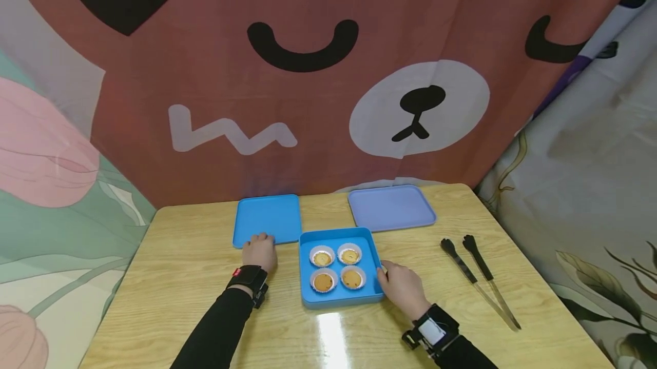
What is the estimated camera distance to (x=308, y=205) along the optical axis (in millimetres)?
774

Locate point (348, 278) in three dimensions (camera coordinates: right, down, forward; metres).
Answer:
(0.052, 0.245, 0.569)

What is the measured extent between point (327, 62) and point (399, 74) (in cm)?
15.5

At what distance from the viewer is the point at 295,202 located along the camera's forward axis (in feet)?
2.46

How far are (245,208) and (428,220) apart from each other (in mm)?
544

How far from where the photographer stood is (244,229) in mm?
677

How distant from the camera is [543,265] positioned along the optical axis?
58.5 cm

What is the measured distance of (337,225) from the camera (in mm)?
690

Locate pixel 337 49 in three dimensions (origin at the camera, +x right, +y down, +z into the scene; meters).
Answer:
(0.020, -0.269, 0.433)

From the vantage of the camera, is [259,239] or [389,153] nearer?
[259,239]

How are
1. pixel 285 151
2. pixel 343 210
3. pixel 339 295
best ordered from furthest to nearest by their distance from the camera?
pixel 343 210
pixel 285 151
pixel 339 295

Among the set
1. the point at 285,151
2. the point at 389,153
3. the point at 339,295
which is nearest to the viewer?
the point at 339,295

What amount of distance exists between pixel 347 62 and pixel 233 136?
11.98 inches

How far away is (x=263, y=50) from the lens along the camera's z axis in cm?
41.9

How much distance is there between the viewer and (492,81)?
52.0 centimetres

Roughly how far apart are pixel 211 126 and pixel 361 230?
1.504ft

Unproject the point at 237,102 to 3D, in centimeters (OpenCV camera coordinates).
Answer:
(-18.2, -18.9, 50.0)

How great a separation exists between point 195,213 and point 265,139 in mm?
388

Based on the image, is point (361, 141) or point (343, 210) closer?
point (361, 141)

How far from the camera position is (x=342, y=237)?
0.63 m

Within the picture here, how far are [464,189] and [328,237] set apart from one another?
1.629 ft

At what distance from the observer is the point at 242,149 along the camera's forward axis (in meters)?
0.59

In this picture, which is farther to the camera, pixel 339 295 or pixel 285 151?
pixel 285 151
